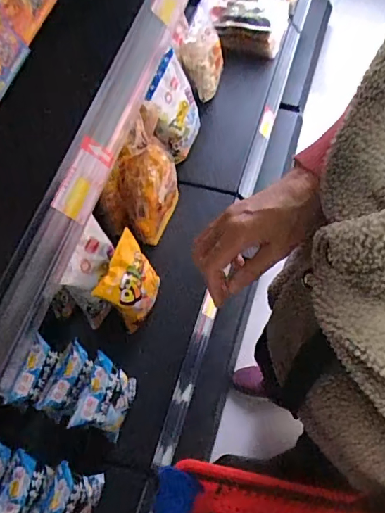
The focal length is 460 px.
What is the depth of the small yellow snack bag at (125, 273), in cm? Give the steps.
Opposite edges: (125, 228), (133, 331)
Physical size ~ 21.5 cm
Size in the image = sqrt((133 - 125)**2 + (331 - 228)**2) = 103 px
Distance = focal length * physical size / size in the image = 460 * 21.5 / 103 = 96.0 cm
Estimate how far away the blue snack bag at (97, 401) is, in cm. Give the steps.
Opposite edges: (101, 351), (69, 427)
Physical size ~ 15.7 cm
Size in the image = sqrt((101 - 69)**2 + (427 - 351)**2) = 82 px
Distance = focal length * physical size / size in the image = 460 * 15.7 / 82 = 88.1 cm
